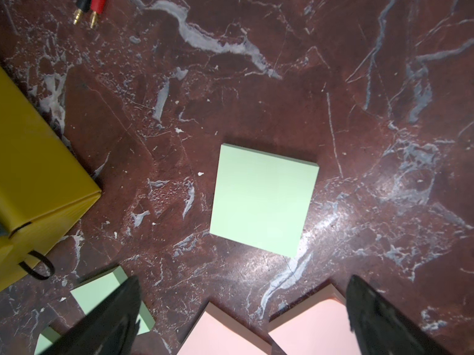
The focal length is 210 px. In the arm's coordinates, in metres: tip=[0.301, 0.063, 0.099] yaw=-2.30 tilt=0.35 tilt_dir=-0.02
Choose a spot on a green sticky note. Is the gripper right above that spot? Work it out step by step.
Green sticky note: pixel (264, 185)
Spot straight below the gripper: (266, 213)
Gap right in the image ≈ -0.002 m
Gap up in the image ≈ 0.023 m
Image right, in the arm's axes = (cos(yaw), sin(yaw)) = (cos(-2.30), sin(-2.30)) = (-0.666, -0.746)
Image up, in the arm's axes = (-sin(yaw), cos(yaw)) = (0.746, -0.666)
Move = gap right × image right + gap up × image up = -0.002 × (-0.666, -0.746) + 0.023 × (0.746, -0.666) = (0.018, -0.014) m
New position = tip + move = (0.301, 0.063) + (0.018, -0.014) = (0.319, 0.049) m
Length of the move = √(0.018² + (-0.014)²) = 0.023 m
Lined up (within 0.02 m)? 0.023 ≥ 0.02, so no
